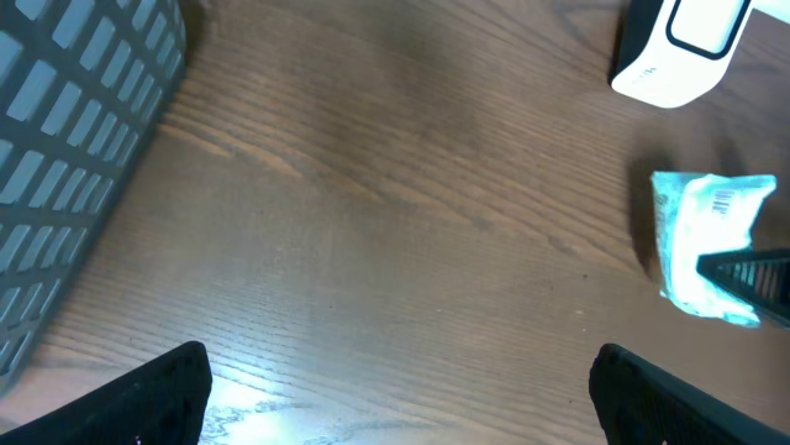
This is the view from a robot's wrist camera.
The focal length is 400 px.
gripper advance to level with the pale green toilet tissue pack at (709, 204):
25.0 centimeters
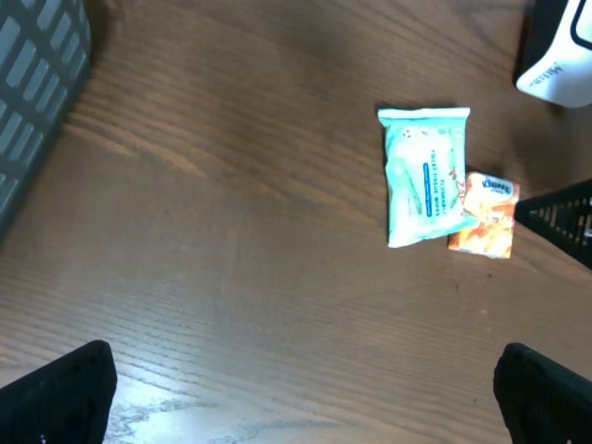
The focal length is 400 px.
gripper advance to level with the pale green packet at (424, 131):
29.9 centimeters
